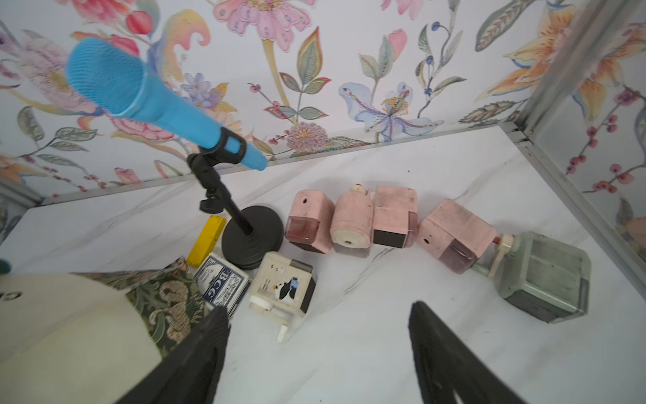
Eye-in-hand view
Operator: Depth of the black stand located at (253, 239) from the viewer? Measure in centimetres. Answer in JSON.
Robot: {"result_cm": 37.9}
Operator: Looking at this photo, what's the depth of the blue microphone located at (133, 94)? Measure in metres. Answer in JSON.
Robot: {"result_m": 0.170}
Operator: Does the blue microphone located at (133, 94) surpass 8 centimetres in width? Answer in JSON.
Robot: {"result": false}
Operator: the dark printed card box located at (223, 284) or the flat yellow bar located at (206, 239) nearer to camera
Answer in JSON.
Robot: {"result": "dark printed card box"}
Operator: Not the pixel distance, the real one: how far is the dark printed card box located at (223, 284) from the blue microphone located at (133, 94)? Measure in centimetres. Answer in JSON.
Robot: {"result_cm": 26.8}
